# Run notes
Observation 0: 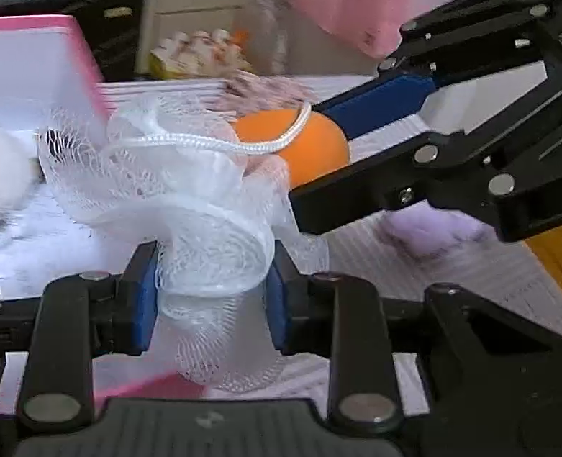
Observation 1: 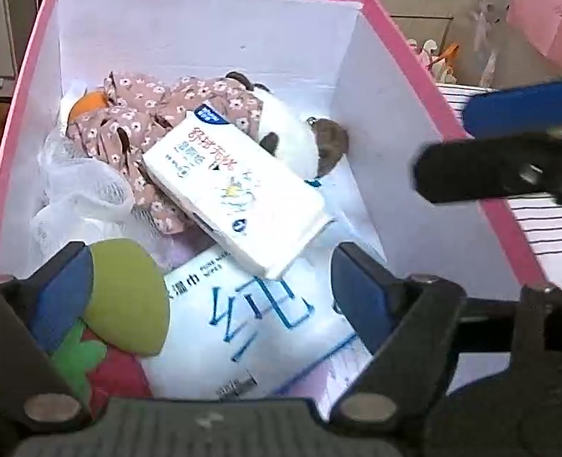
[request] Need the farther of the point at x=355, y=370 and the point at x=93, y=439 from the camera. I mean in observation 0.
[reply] The point at x=355, y=370.
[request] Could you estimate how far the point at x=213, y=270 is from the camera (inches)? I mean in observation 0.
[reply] Its depth is about 5.1 inches.
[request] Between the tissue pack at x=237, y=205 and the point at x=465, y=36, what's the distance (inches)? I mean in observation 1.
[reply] My estimate is 49.2 inches.
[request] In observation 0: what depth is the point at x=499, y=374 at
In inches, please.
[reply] I'd estimate 2.9 inches.
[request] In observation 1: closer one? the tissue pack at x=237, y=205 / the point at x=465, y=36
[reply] The tissue pack at x=237, y=205, it seems.
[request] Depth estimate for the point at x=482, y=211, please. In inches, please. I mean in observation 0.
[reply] That's 5.4 inches.
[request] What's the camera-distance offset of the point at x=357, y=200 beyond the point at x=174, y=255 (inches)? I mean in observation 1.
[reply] 4.0 inches.
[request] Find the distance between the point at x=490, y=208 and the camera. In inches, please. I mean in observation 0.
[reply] About 5.3 inches.
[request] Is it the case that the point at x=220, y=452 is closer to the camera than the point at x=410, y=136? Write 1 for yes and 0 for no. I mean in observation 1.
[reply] 1
